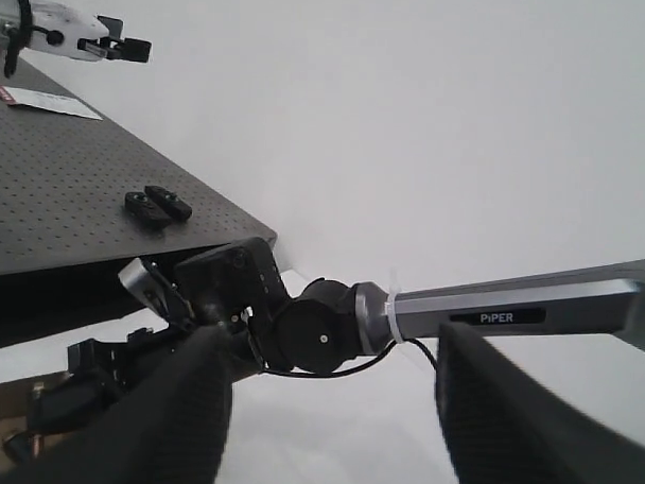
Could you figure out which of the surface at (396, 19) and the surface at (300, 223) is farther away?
The surface at (300, 223)
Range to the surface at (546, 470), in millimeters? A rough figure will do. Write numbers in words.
Sixty-six millimetres
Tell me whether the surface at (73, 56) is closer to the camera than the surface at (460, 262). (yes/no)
Yes
